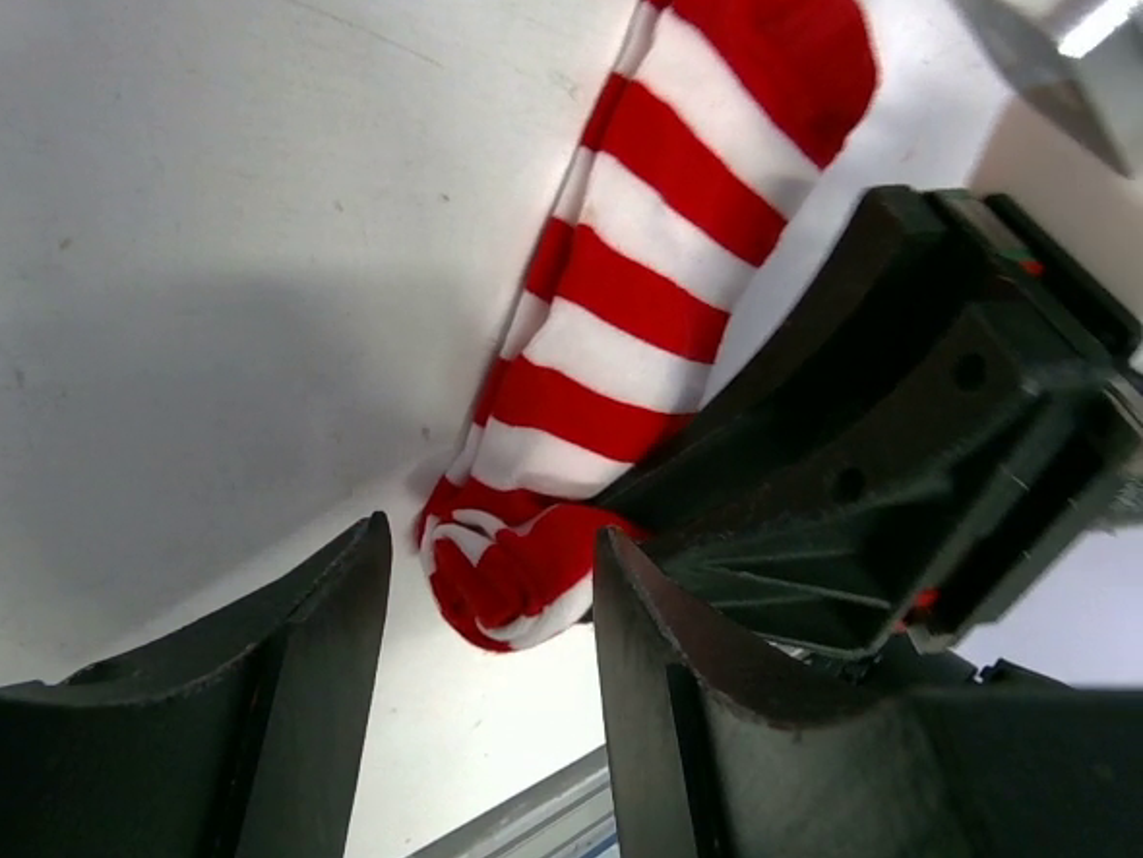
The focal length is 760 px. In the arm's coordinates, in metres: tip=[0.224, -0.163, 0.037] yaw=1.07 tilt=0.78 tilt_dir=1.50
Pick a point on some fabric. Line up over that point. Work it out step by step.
Fabric: pixel (737, 93)
Spot straight below the gripper: (401, 470)
Error right in the image ≈ 0.077 m
Error up in the image ≈ 0.073 m
Image right, in the arm's axes = (cos(yaw), sin(yaw)) = (cos(1.07), sin(1.07)) = (0.480, 0.877)
Image up, in the arm's axes = (-sin(yaw), cos(yaw)) = (-0.877, 0.480)
Move = error right × image right + error up × image up = 0.077 × (0.480, 0.877) + 0.073 × (-0.877, 0.480) = (-0.027, 0.103) m
New position = tip + move = (0.224, -0.163) + (-0.027, 0.103) = (0.197, -0.060) m
Distance to move = √((-0.027)² + 0.103²) = 0.106 m
Lined up already (within 0.02 m)? 0.106 ≥ 0.02, so no
